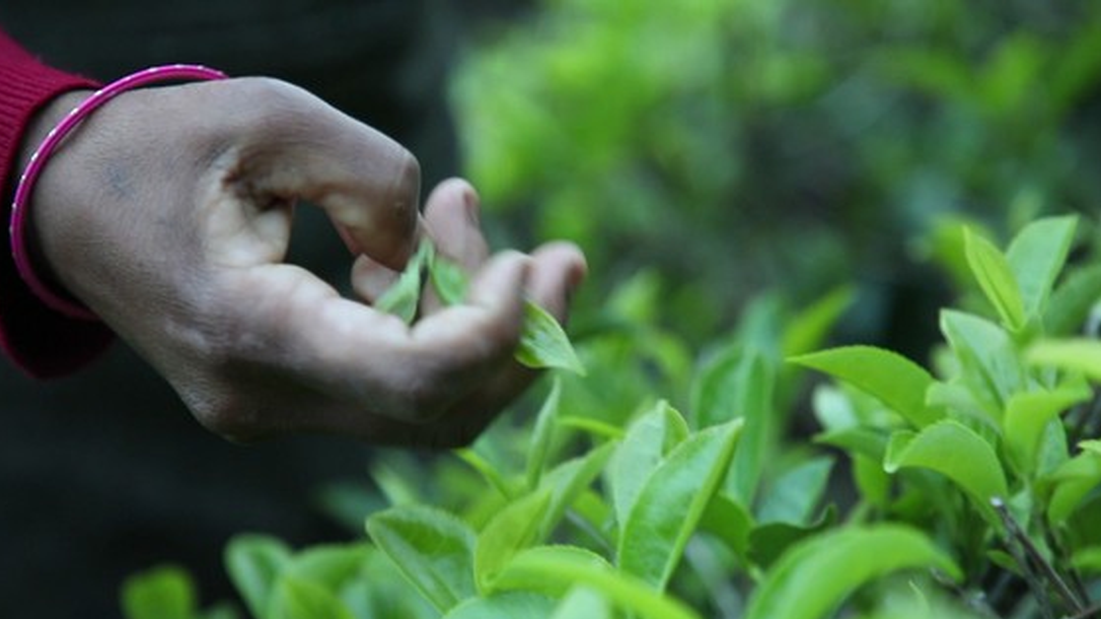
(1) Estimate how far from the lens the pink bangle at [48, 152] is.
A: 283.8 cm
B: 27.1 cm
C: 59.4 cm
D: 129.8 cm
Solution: C
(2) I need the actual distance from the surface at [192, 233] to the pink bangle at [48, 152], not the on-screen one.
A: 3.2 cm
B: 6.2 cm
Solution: B
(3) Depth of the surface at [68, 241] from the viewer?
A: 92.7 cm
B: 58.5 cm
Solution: B
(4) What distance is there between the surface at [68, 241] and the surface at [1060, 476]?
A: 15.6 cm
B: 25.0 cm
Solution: B
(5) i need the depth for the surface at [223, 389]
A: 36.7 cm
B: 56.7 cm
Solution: B
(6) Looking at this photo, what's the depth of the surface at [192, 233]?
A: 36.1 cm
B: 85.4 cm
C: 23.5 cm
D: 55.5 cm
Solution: D
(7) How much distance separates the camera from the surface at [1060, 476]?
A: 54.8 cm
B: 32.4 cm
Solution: A
